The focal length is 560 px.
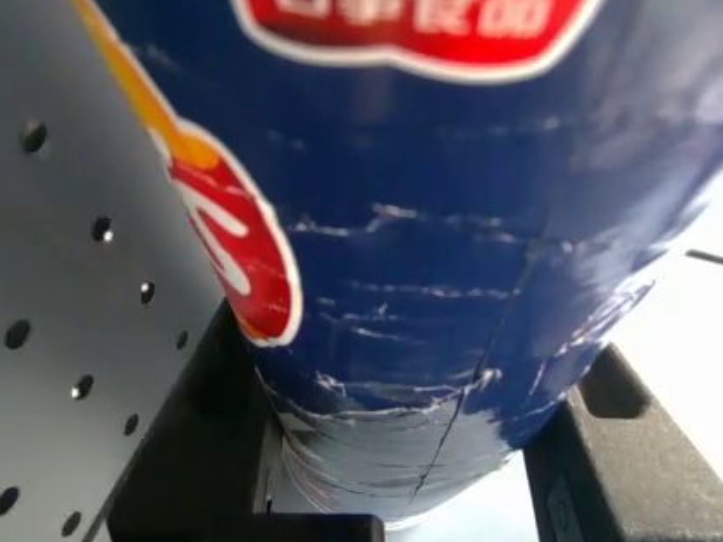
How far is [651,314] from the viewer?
227 mm

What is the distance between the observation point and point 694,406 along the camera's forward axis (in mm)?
203

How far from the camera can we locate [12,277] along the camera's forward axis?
9.2 centimetres

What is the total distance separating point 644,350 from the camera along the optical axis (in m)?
0.22

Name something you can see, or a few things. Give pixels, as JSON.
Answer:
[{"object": "can", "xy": [451, 215]}]
